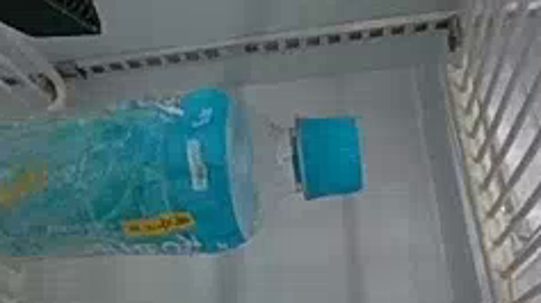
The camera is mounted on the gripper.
[request] How far is the blue cap from where the picture was taken? A rough figure will do. Reply in plain English.
[reply] Roughly 7 inches.
